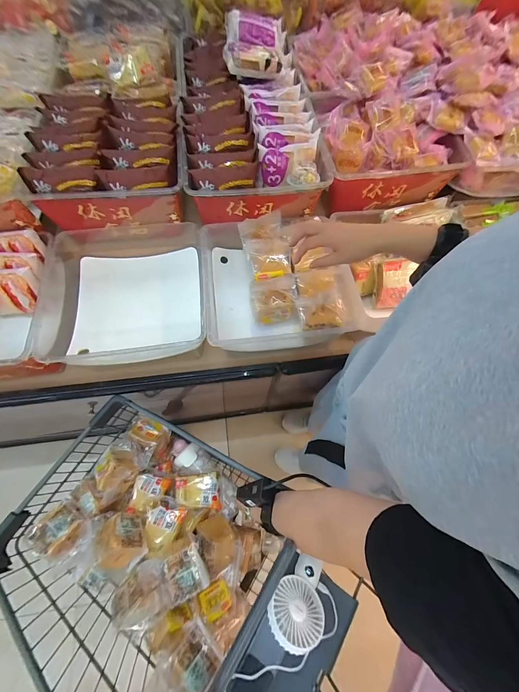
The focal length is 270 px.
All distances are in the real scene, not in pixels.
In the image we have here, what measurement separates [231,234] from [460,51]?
2.430ft

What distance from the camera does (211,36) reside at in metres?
0.747

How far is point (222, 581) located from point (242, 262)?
0.732m

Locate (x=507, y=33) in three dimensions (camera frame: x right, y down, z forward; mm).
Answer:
(642, -808, 702)

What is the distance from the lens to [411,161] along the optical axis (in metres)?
0.584

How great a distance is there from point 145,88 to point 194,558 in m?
1.053

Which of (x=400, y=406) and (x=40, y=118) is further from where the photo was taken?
(x=40, y=118)

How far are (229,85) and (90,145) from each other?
349 millimetres

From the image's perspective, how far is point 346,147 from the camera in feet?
1.909

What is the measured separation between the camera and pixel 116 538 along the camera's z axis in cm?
55.5

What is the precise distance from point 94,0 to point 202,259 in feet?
2.384

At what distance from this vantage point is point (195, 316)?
598 mm

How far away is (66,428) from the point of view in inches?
44.12

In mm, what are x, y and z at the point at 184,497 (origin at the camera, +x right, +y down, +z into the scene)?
(-182, 368, 659)

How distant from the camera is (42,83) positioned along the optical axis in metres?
0.622

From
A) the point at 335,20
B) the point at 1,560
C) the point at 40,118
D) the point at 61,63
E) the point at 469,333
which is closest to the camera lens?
the point at 469,333

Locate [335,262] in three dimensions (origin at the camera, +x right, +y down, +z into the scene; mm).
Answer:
(119, -130, 424)

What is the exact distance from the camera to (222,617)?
1.904ft

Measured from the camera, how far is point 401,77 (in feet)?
2.153

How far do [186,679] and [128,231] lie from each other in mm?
876

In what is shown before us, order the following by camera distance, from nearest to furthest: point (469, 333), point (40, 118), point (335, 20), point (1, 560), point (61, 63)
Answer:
point (469, 333), point (1, 560), point (40, 118), point (61, 63), point (335, 20)

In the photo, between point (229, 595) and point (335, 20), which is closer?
point (229, 595)
